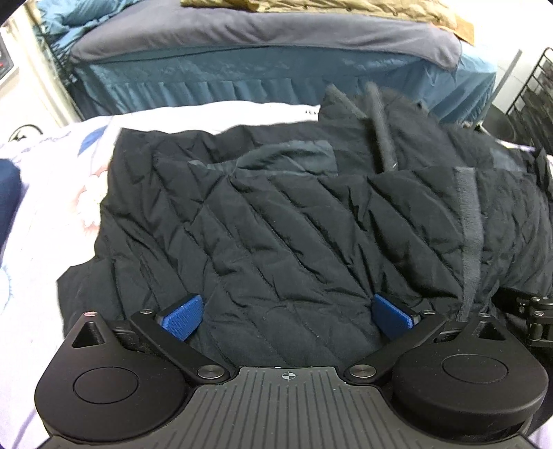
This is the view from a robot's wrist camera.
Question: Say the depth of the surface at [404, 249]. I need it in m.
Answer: About 0.145 m.

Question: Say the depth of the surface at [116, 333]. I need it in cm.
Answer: About 7.9 cm.

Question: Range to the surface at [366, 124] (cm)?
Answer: About 18.7 cm.

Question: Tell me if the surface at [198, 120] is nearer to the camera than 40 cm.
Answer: Yes.

